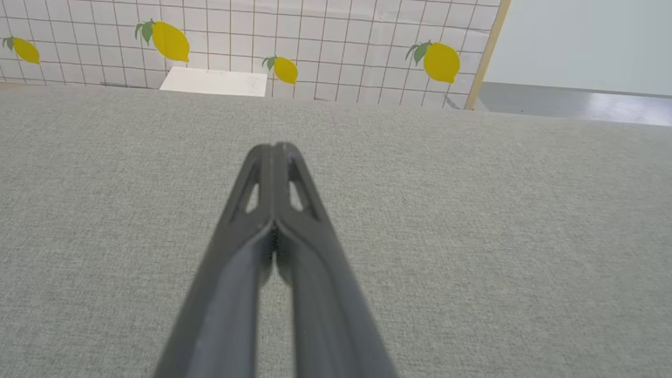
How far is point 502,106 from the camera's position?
1.212 m

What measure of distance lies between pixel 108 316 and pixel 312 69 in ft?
2.516

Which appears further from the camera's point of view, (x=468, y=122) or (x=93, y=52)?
(x=93, y=52)

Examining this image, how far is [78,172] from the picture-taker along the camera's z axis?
29.0 centimetres

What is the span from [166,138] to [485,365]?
10.48 inches

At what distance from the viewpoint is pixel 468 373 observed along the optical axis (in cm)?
23.2

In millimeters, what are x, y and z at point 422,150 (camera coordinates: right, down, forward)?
(72, -34, 378)

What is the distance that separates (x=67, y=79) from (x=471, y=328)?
37.24 inches

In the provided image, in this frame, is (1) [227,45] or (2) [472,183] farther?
(1) [227,45]

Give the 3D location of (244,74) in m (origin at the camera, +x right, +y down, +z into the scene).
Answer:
(-0.198, -0.251, 0.895)

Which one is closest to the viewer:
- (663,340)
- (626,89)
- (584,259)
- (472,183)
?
(663,340)

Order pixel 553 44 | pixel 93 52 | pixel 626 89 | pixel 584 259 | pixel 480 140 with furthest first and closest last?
pixel 626 89
pixel 553 44
pixel 93 52
pixel 480 140
pixel 584 259

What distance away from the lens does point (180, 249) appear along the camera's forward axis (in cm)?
25.4

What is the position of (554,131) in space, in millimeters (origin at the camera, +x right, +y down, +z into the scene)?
(210, -58, 449)

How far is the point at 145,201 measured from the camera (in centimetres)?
27.9

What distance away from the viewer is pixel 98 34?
2.635ft

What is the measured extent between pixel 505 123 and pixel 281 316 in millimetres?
321

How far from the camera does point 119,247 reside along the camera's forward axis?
9.75 inches

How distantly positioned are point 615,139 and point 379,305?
335 millimetres

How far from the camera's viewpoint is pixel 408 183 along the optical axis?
334 millimetres

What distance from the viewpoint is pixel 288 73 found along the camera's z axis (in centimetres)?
90.9

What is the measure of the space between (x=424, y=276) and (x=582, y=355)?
8.4 centimetres
